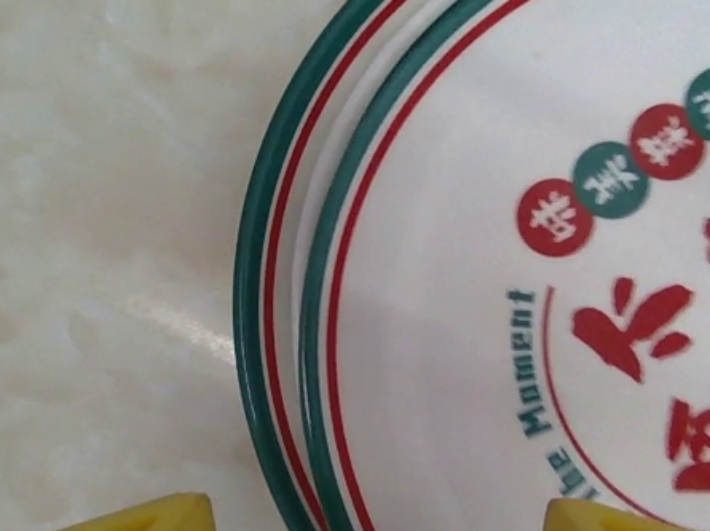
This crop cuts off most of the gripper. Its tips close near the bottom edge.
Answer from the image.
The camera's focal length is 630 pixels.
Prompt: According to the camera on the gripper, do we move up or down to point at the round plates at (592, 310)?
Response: Up.

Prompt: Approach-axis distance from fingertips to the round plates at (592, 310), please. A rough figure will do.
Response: 0.05 m.

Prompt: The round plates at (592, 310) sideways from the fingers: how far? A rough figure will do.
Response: Right 0.04 m.

